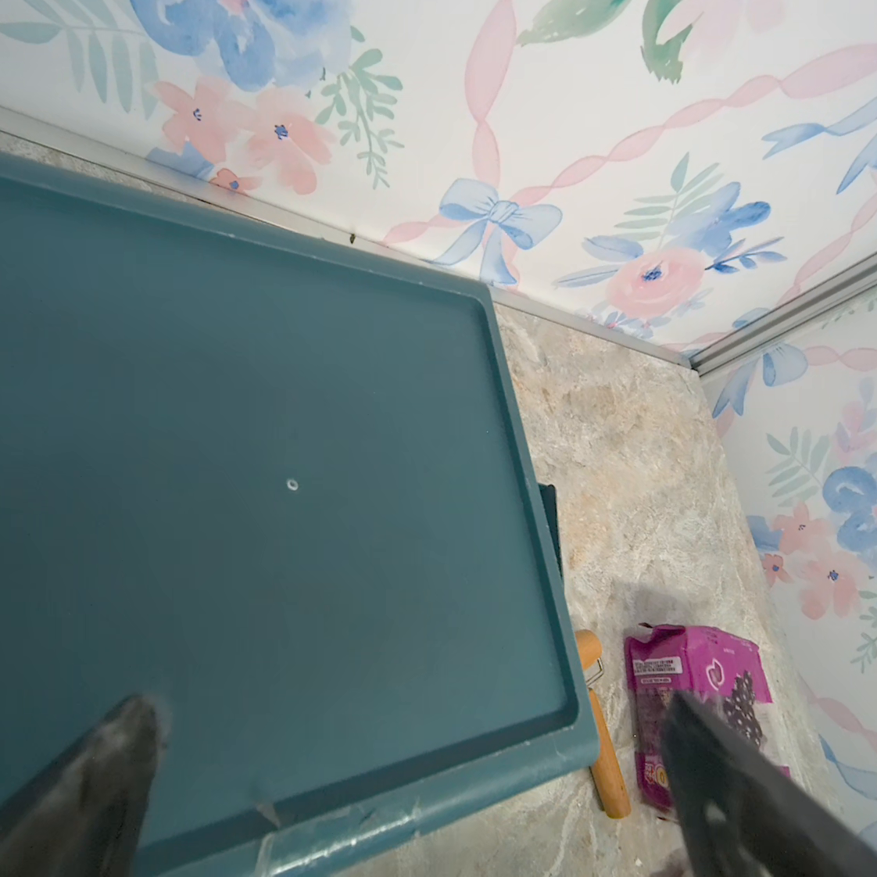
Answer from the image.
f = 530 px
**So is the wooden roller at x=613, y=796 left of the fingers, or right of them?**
right

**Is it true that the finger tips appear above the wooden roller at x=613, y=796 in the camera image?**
yes

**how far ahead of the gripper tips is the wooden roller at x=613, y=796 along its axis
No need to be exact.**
~19cm

